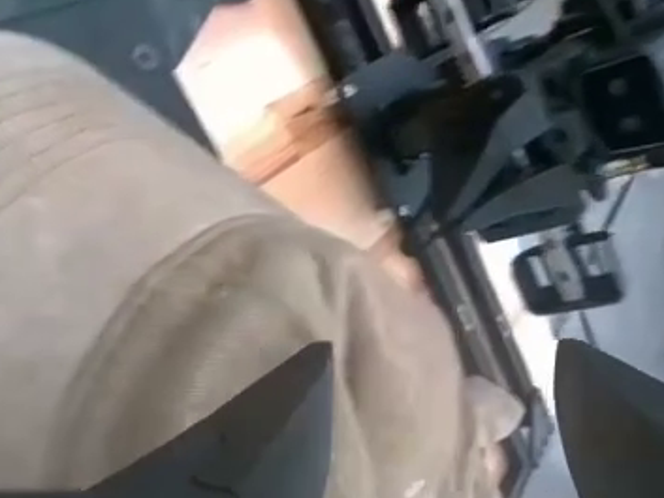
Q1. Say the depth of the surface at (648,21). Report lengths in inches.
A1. roughly 12.0 inches

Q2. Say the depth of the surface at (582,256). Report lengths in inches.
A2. roughly 12.0 inches

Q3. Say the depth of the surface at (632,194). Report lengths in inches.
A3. roughly 146.4 inches

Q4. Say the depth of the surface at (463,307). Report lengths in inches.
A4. roughly 22.5 inches

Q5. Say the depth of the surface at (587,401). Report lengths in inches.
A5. roughly 3.4 inches

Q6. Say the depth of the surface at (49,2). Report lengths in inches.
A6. roughly 11.8 inches

